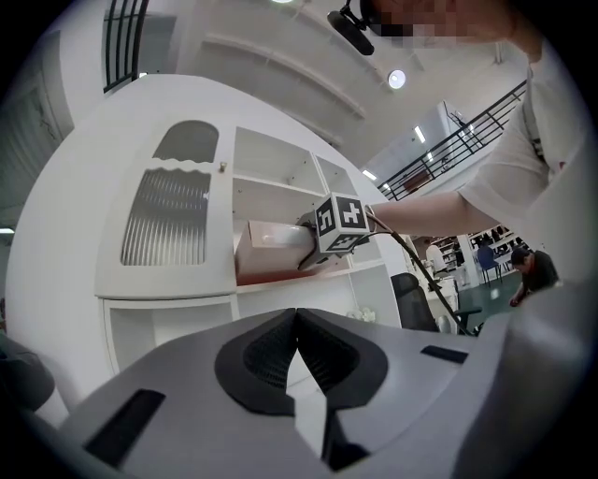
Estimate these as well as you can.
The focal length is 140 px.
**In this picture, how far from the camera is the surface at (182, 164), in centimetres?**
26.9 centimeters

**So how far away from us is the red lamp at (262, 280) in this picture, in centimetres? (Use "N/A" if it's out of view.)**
N/A

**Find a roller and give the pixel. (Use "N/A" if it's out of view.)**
N/A

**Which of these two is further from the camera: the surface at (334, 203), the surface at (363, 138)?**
the surface at (363, 138)

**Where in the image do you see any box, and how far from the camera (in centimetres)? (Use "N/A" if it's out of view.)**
(272, 246), 24.1 centimeters

